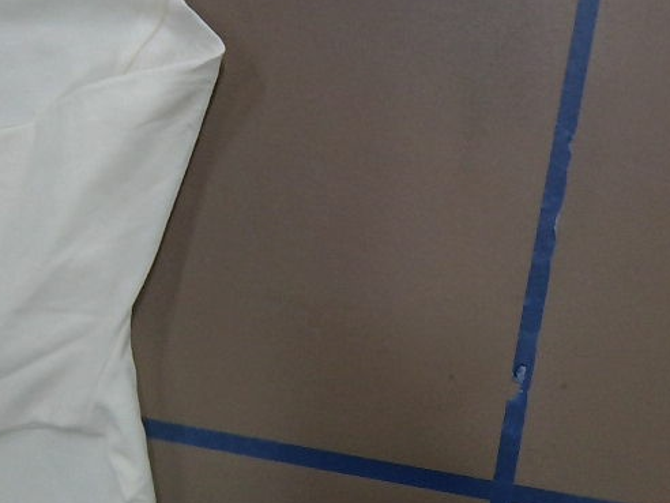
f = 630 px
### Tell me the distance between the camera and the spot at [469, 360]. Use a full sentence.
From the lens, the spot at [469, 360] is about 12.1 inches away.

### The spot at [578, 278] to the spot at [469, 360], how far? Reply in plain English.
Straight-line distance, the spot at [578, 278] to the spot at [469, 360]: 2.6 inches.

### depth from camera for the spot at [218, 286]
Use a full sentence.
The estimated depth of the spot at [218, 286] from the camera is 12.6 inches.

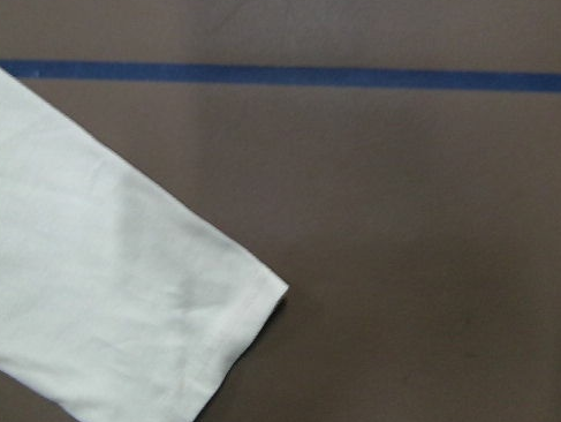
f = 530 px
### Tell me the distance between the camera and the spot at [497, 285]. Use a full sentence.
From the lens, the spot at [497, 285] is about 10.4 inches away.

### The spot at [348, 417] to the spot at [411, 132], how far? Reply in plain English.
Straight-line distance, the spot at [348, 417] to the spot at [411, 132]: 5.7 inches.

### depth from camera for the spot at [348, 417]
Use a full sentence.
The estimated depth of the spot at [348, 417] from the camera is 10.3 inches.

